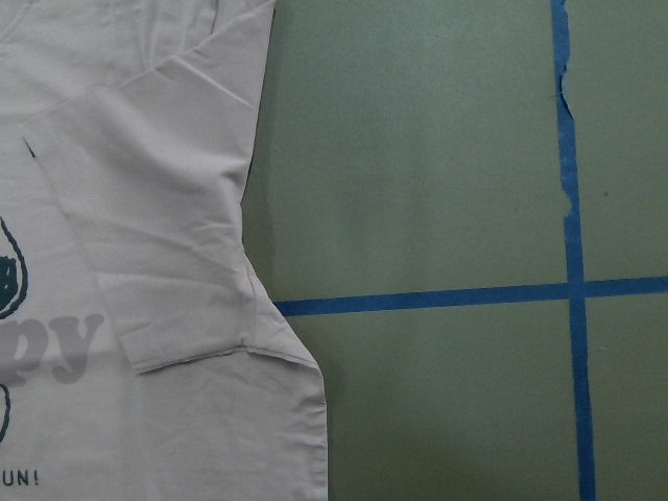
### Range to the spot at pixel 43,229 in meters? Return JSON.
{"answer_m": 0.307}

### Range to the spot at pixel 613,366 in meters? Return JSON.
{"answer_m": 0.293}

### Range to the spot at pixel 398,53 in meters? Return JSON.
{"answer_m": 0.299}

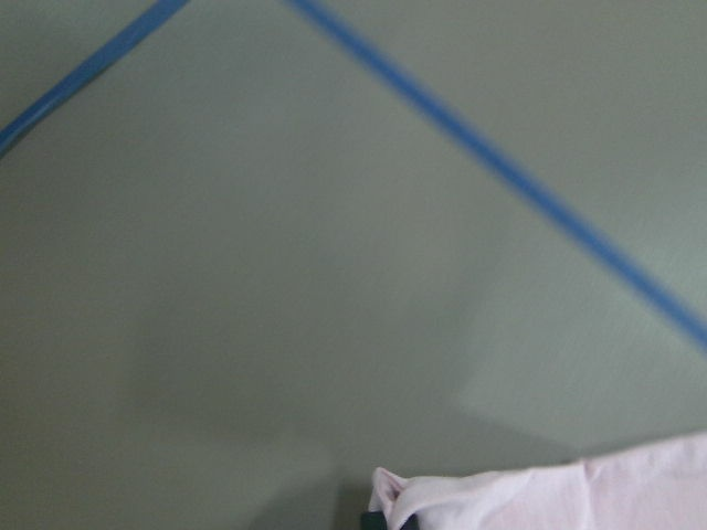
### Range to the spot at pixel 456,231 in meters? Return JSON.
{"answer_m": 0.215}

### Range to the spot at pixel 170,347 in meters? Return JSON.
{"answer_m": 0.200}

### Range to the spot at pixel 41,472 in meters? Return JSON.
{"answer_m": 0.188}

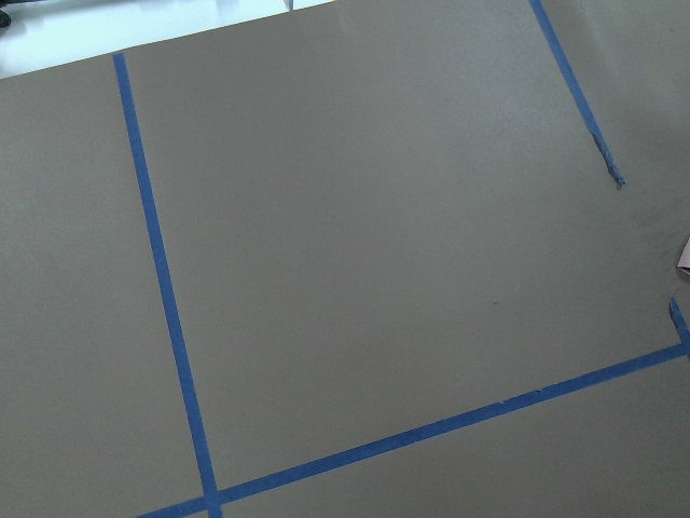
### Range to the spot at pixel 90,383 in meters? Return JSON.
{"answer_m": 0.393}

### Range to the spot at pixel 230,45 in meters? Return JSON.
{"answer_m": 0.470}

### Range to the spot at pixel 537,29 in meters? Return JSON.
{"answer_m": 0.484}

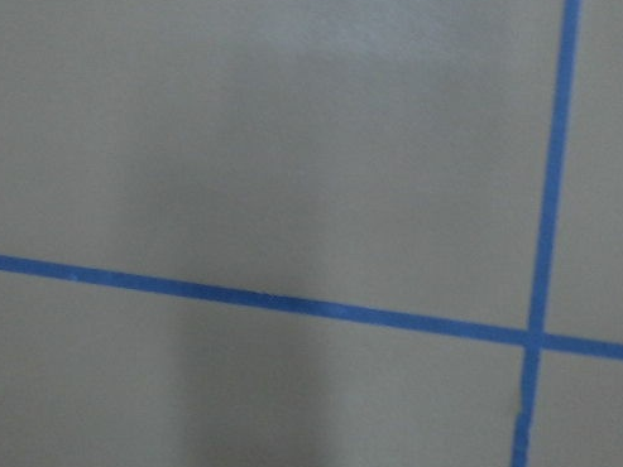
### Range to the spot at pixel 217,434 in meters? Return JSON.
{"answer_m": 0.373}

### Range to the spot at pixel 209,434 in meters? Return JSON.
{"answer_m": 0.374}

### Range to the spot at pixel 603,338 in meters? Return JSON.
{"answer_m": 0.357}

